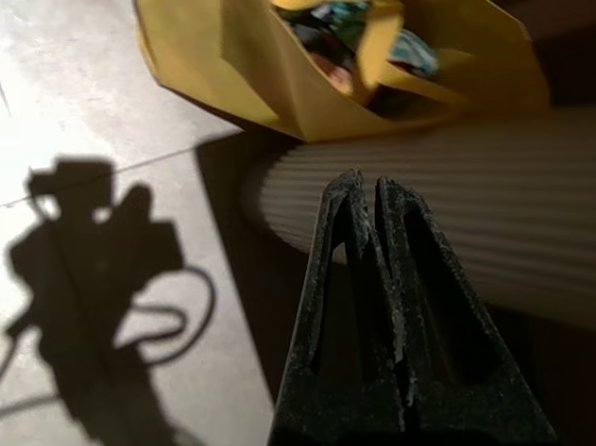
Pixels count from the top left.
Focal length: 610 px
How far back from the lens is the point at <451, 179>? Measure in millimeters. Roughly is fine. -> Around 404 mm.
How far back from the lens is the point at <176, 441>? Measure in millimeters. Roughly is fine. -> Around 759 mm.
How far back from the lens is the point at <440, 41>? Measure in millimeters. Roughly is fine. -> Around 633 mm.
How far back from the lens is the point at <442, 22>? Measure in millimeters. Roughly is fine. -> Around 598 mm.
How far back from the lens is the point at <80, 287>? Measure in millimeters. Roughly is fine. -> Around 697 mm.
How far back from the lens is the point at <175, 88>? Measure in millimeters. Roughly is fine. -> Around 700 mm.
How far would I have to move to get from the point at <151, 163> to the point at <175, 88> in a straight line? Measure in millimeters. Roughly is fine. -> Around 92 mm.
